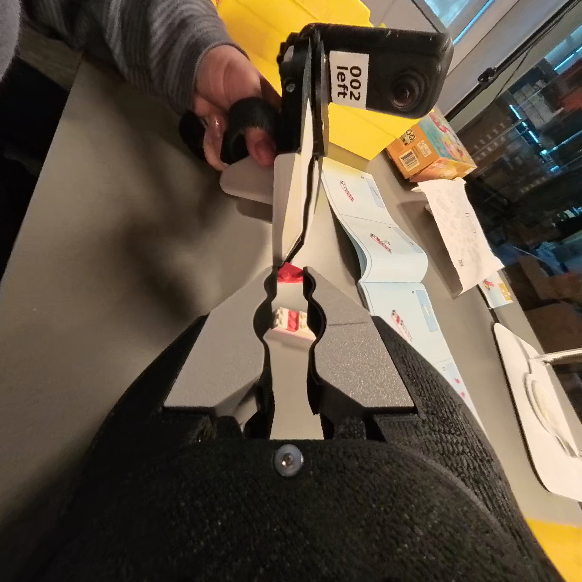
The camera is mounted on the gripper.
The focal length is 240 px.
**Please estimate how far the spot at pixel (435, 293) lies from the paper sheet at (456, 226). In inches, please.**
~5.3 inches

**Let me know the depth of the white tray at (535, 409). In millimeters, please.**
The camera is 351 millimeters from the white tray at (535, 409).

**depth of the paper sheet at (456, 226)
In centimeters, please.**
Somewhere near 39.6 centimeters.

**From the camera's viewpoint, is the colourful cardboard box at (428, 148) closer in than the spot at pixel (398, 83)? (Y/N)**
N

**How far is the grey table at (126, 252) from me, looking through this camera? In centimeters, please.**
That's 15.5 centimeters.

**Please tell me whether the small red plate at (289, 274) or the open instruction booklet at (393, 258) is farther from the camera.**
That's the open instruction booklet.

